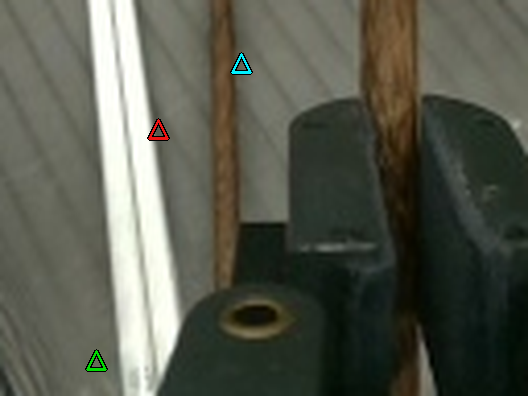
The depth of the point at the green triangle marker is twenty-one centimetres.
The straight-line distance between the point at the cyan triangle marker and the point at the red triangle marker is three centimetres.
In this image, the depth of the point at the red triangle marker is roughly twenty-three centimetres.
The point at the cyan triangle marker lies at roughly twenty-four centimetres from the camera.
